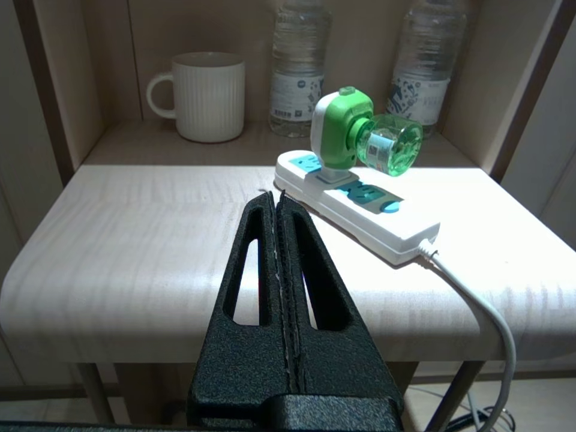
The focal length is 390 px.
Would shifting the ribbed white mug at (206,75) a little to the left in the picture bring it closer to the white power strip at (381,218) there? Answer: No.
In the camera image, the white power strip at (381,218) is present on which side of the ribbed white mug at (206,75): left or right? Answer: Right.
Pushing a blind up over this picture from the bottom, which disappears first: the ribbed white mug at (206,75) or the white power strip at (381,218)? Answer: The white power strip.
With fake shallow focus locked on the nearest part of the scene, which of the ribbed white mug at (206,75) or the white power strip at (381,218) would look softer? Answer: The ribbed white mug.
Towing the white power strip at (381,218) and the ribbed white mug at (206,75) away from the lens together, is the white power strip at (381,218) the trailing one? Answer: Yes.
